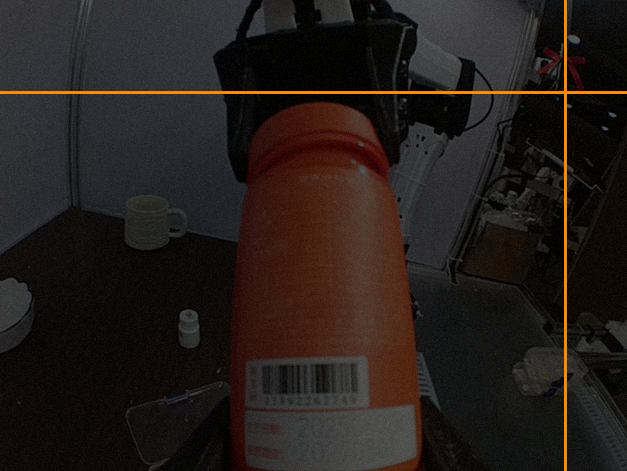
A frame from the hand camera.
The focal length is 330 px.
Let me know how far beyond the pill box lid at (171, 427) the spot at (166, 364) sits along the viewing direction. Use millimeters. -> 78 millimeters
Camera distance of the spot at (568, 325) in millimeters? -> 647 millimeters
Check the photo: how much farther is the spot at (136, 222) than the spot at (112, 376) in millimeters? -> 233 millimeters
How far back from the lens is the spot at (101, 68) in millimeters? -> 594 millimeters
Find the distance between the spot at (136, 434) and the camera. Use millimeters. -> 283 millimeters
